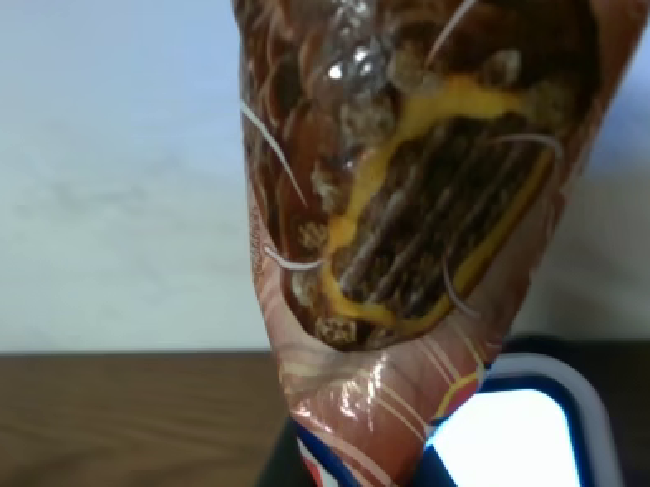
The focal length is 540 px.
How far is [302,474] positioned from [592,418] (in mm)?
150

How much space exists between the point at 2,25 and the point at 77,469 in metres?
0.266

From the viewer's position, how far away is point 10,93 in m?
0.232

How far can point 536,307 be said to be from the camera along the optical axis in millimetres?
272

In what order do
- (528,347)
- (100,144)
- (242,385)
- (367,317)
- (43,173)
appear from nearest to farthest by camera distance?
(367,317) → (100,144) → (43,173) → (528,347) → (242,385)

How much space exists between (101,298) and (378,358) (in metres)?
0.327

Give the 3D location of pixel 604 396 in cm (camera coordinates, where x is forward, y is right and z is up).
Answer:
(26.3, 13.9, -7.6)

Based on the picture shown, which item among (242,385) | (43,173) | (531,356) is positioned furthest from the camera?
(242,385)

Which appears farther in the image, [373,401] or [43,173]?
[43,173]

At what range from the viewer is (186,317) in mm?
349

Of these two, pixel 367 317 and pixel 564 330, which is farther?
pixel 564 330

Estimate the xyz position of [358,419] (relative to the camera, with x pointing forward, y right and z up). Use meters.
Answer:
(0.062, 0.004, -0.020)

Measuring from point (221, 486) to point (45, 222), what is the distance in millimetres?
175

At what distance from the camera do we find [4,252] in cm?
32.9

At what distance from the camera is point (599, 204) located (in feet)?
0.702

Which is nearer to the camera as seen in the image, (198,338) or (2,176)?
(2,176)

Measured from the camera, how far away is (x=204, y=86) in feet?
0.684

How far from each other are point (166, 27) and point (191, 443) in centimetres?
24.1

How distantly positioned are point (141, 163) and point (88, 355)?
0.727ft

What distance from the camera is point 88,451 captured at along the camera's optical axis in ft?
1.147

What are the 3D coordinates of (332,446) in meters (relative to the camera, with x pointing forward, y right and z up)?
(0.062, 0.001, -0.024)

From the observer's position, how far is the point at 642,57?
166mm

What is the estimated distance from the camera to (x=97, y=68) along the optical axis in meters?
0.213
